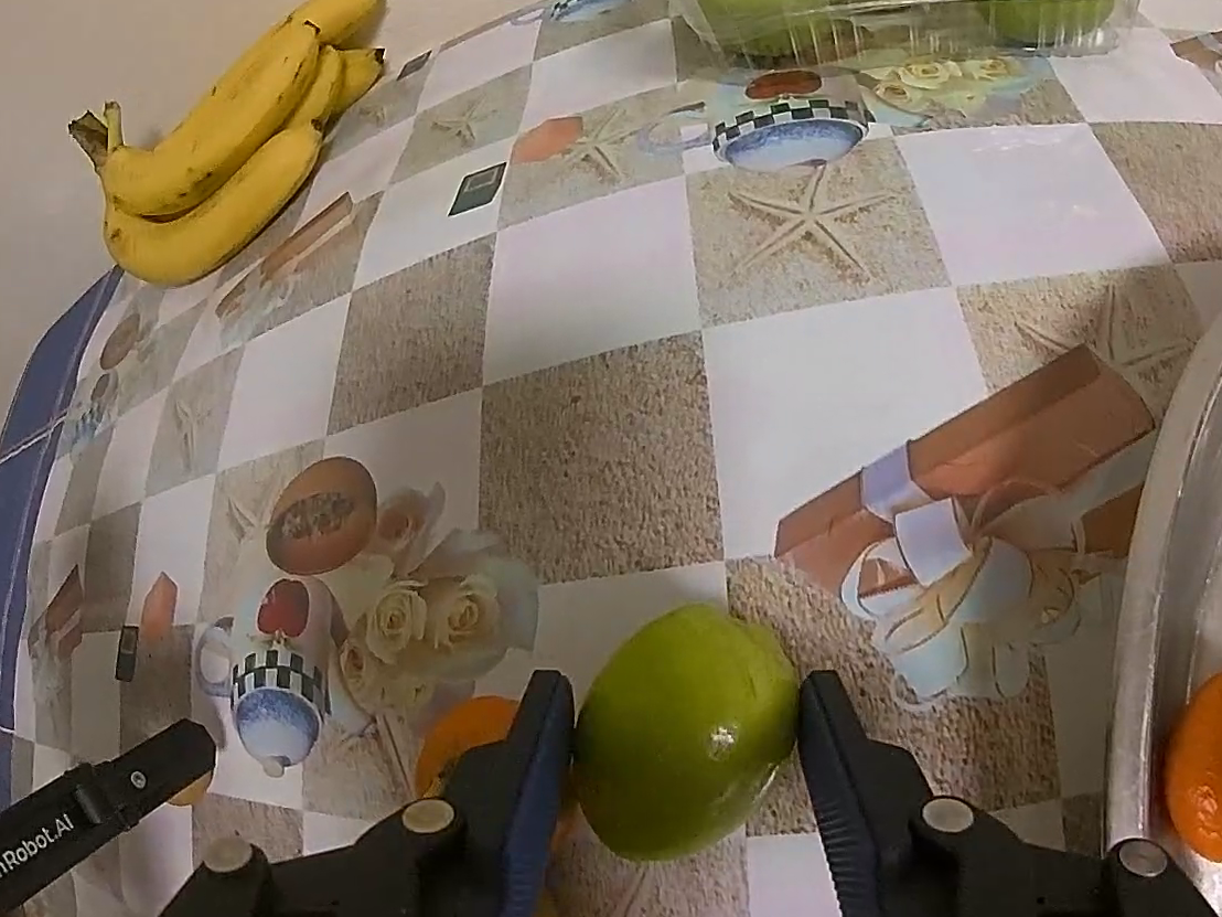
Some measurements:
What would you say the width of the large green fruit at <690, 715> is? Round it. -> 4 cm
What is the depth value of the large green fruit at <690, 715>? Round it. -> 11 cm
